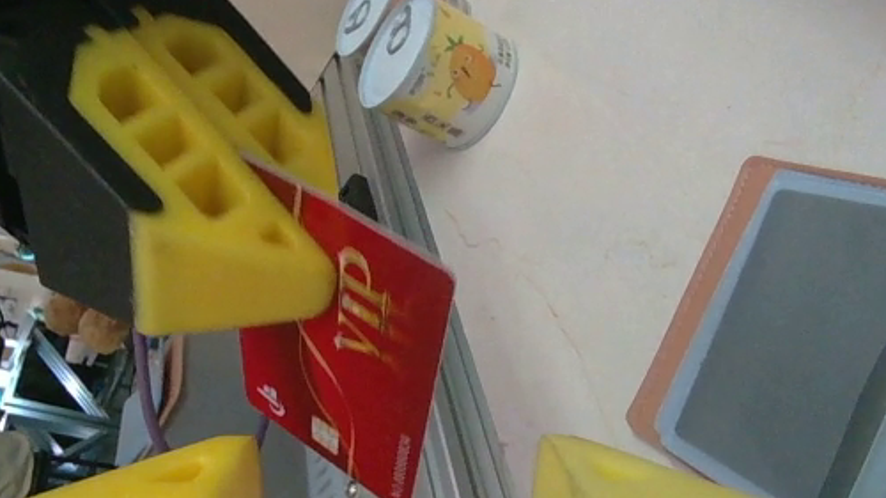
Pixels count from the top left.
Is the small can at (436, 62) within reach for the gripper fingertips if they can only go 60 centimetres in a straight line? Answer in JSON. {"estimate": true}
Please state how far the red VIP credit card at (357, 364) has to travel left/right, up/down and forward/back, in directions relative to the camera, to get to the small can at (436, 62). (Unit: cm) Use signs: + is right and down and forward. Answer in JSON. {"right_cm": 3, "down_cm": -12, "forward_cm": 23}
